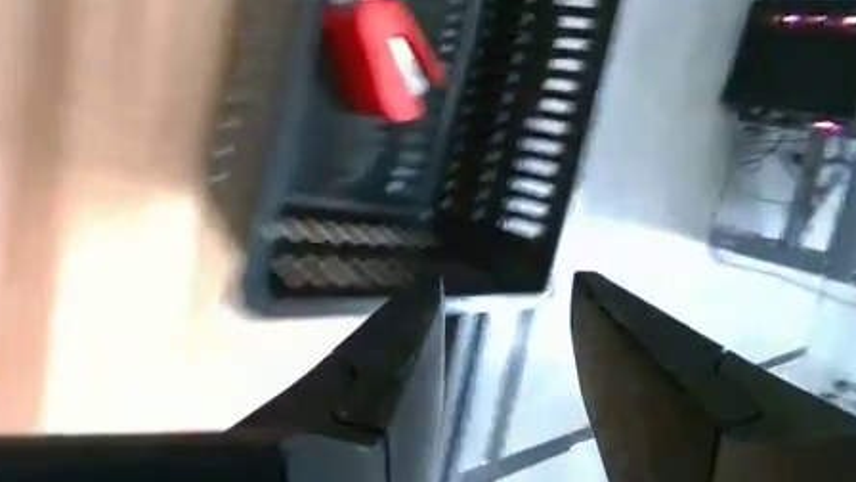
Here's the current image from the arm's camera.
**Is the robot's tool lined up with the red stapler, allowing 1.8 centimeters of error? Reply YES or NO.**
NO.

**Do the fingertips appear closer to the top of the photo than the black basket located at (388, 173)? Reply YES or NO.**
NO.

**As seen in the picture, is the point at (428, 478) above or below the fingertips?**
Below.

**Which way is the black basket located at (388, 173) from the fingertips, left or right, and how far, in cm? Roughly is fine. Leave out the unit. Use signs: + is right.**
-3

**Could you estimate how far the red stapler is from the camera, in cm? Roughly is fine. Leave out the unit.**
17

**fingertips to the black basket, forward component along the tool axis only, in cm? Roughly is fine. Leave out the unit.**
10

